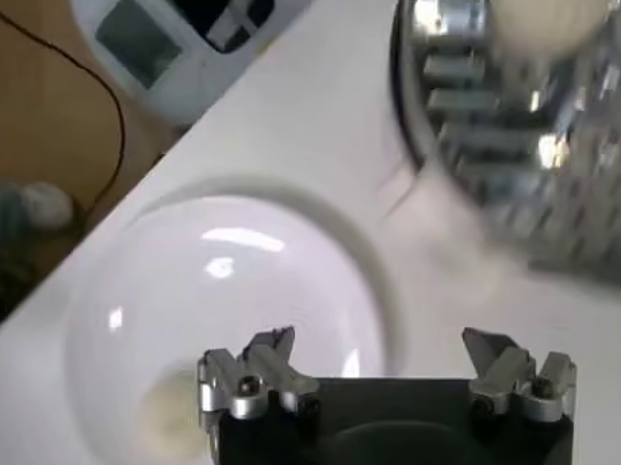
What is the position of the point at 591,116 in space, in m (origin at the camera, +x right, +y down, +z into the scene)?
(0.200, -0.082, 0.293)

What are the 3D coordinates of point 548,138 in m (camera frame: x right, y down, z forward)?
(0.170, -0.067, 0.298)

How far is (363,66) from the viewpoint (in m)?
0.447

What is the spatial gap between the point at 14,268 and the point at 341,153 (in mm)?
1206

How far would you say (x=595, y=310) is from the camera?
43.7 centimetres

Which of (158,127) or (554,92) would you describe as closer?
(554,92)

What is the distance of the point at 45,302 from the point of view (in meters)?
0.485

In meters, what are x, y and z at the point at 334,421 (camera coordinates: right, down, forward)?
(0.008, 0.061, 0.142)

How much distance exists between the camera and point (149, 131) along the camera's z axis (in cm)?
124.5

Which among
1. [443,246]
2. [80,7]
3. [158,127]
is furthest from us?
[158,127]

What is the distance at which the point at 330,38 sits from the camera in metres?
0.448

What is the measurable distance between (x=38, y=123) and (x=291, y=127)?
3.615ft

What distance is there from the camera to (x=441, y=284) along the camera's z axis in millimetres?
449

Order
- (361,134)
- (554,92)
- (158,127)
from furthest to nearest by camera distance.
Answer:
(158,127) → (361,134) → (554,92)

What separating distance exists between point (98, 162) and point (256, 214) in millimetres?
999

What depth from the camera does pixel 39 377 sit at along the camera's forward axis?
489 millimetres

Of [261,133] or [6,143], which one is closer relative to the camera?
[261,133]

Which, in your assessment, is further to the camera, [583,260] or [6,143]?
[6,143]

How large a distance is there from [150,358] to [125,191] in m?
0.893

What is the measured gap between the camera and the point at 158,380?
1.541 feet

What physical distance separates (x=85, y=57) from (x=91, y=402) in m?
1.081

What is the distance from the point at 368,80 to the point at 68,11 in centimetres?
114.7

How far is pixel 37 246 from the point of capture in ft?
4.265
